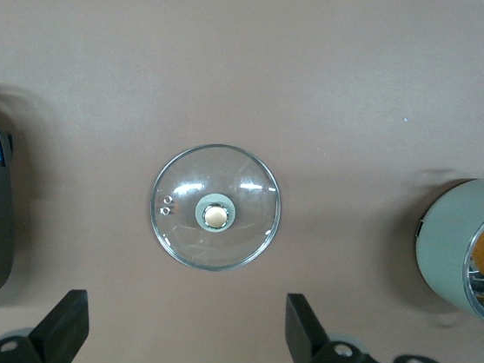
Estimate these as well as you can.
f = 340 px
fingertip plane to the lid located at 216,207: 40.8 cm.
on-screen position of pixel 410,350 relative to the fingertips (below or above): Below.
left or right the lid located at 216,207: Right.
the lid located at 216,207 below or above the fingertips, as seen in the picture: Above.
